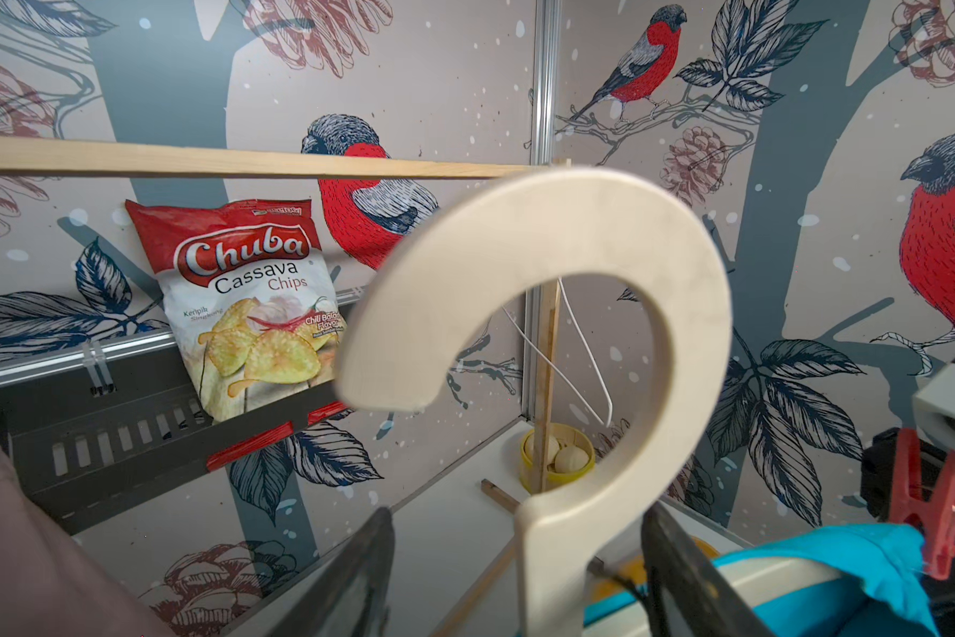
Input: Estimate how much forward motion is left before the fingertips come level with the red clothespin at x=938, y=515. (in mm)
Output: 45mm in the pointing direction.
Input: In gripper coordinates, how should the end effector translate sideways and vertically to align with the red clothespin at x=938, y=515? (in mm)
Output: You'd move 192mm right and 61mm down.
